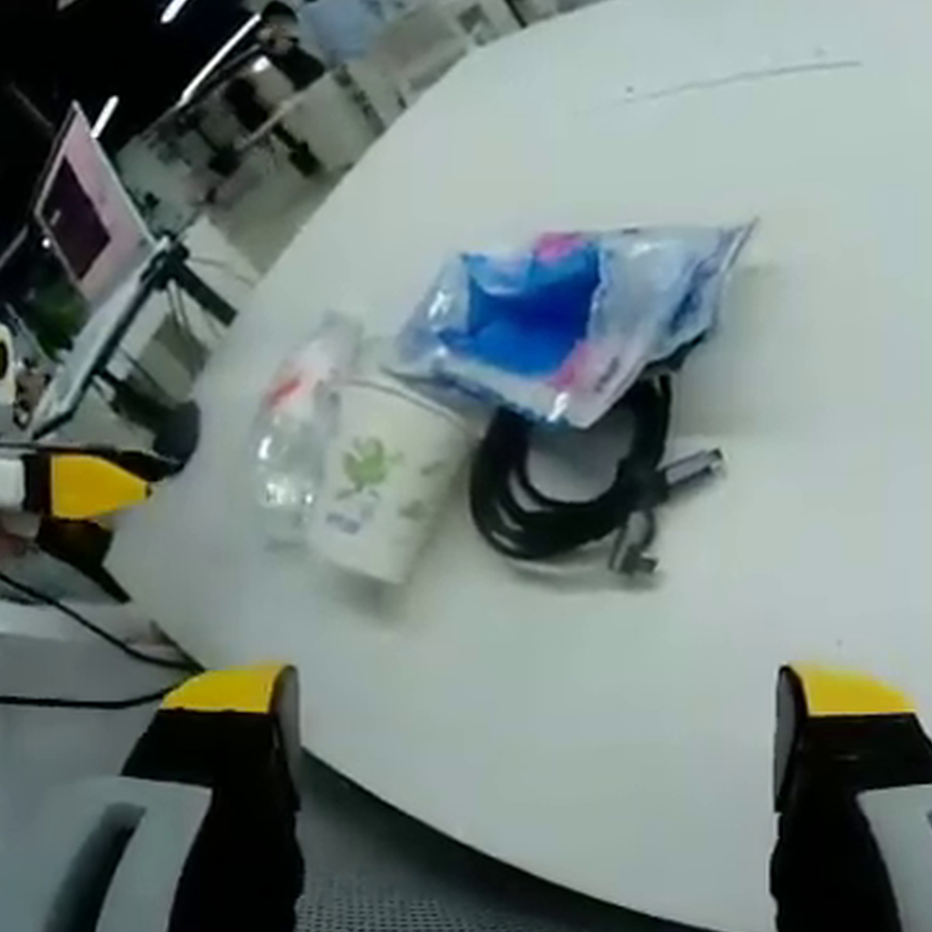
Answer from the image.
From the image, estimate how long the paper cup really is. Roughly is fine. Tell me briefly.
That's around 8 cm.
How broad is the paper cup? Roughly is fine. Tell me briefly.
About 6 cm, judging by the image.
Depth to the paper cup, please. Roughly is fine. Tell me briefly.
It's roughly 23 cm from the lens.
